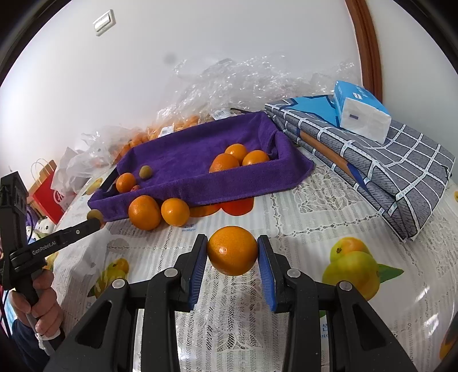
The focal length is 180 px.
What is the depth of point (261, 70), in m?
0.396
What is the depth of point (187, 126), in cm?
41.9
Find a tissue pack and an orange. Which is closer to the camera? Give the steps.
Tissue pack: at (362, 110), depth ≈ 19.0 cm
Orange: at (232, 250), depth ≈ 10.4 cm
Compare the depths: 10.4 < 19.0
Closer to the camera: orange
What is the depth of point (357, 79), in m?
0.370
